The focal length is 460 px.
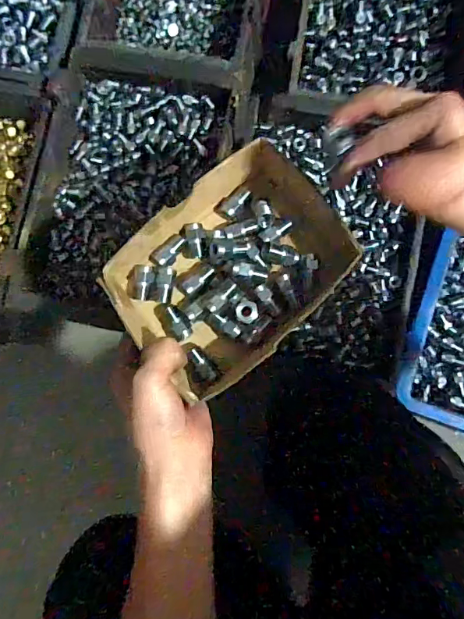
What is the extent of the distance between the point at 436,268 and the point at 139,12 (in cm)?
57.6

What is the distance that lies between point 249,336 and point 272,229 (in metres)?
0.089

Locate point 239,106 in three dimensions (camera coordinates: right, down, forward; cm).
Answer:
(1.0, -26.8, 58.2)

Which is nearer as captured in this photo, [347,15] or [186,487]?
[186,487]

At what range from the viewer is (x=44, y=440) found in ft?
2.068

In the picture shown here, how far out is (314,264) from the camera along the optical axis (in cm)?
36.5

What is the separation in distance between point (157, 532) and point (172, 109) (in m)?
0.504

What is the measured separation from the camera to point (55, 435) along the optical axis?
63.4cm

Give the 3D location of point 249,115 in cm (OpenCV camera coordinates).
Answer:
(2.5, -26.7, 60.6)

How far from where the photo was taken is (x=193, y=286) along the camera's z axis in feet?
1.212

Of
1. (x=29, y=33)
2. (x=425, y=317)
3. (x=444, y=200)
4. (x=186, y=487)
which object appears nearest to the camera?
(x=444, y=200)

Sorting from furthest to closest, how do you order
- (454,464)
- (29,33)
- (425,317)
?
(29,33) → (425,317) → (454,464)

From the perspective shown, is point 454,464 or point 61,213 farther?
point 61,213

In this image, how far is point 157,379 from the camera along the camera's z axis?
31.4cm

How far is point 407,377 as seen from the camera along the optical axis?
1.852ft

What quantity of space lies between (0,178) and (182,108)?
309 mm

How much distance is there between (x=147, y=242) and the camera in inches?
14.39

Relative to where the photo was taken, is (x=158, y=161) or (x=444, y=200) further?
(x=158, y=161)

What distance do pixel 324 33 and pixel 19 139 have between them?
0.499 meters

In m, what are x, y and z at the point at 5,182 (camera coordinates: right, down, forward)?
(-0.343, -0.194, 0.680)

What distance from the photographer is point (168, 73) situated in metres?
0.593

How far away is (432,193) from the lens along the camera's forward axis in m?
0.256

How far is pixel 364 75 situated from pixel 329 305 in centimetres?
35.5
